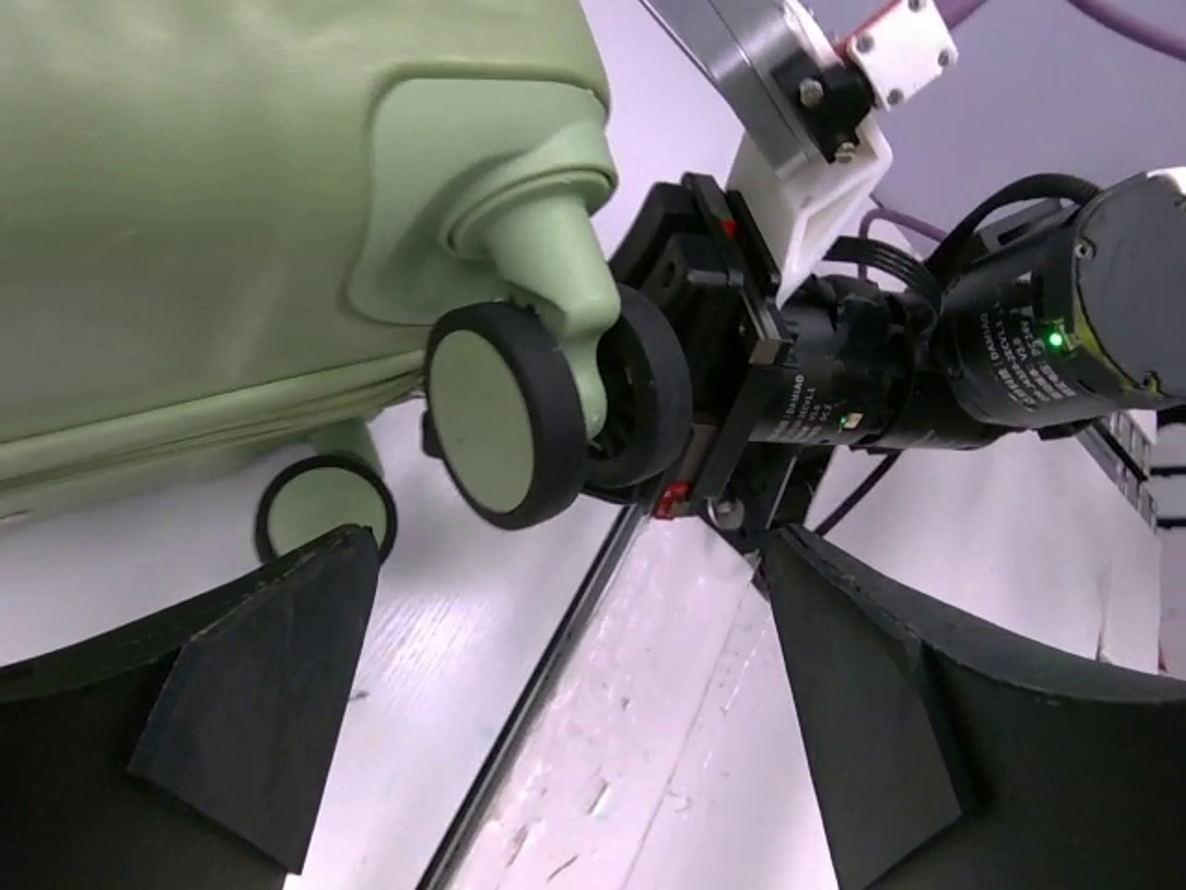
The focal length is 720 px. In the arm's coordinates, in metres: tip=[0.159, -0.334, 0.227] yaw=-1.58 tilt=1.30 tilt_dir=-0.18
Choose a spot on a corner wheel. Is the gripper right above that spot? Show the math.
Corner wheel: pixel (503, 412)
Where the gripper would land: (328, 627)
Gap right in the picture ≈ -0.002 m
Gap up in the picture ≈ 0.036 m
Picture right, in the arm's axes = (cos(yaw), sin(yaw)) = (cos(-1.58), sin(-1.58)) = (-0.009, -1.000)
Picture up, in the arm's axes = (-sin(yaw), cos(yaw)) = (1.000, -0.009)
Move = gap right * picture right + gap up * picture up = -0.002 * (-0.009, -1.000) + 0.036 * (1.000, -0.009) = (0.036, 0.002) m
New position = tip + move = (0.159, -0.334) + (0.036, 0.002) = (0.195, -0.332) m
Length of the move = sqrt(0.036^2 + 0.002^2) = 0.036 m
Lined up (within 0.02 m)? 0.036 >= 0.02, so no
